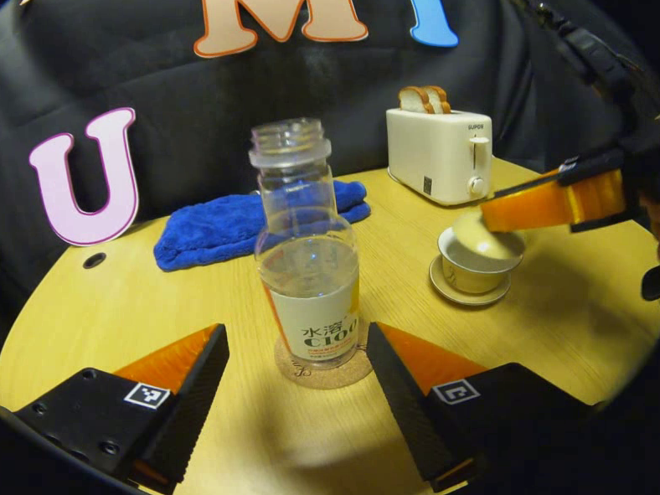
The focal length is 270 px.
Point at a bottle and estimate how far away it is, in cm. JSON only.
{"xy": [306, 244], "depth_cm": 12.6}
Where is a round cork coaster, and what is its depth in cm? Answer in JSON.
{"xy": [350, 372], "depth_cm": 16.4}
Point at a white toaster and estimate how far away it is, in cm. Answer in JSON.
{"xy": [440, 141], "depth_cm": 33.7}
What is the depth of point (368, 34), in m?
0.425
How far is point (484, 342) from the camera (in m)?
0.157
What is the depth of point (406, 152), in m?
0.432
